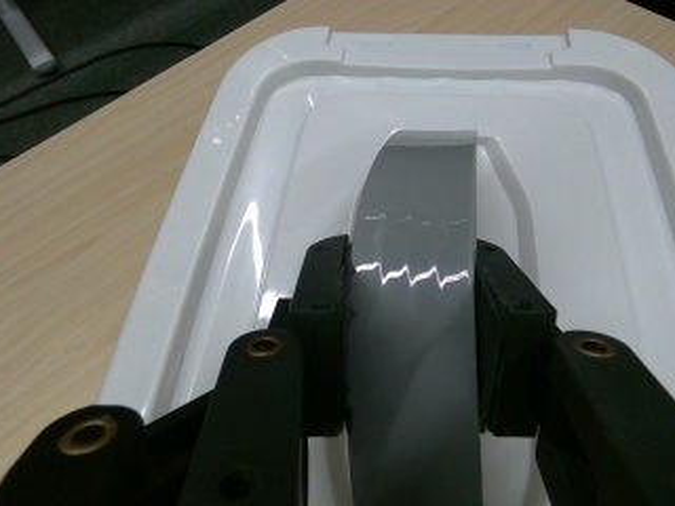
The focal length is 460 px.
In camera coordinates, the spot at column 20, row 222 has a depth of 0.326 m.
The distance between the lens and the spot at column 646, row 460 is 0.050 m.
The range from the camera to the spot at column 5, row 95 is 1.426 m.
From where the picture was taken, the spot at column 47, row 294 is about 0.293 m away.
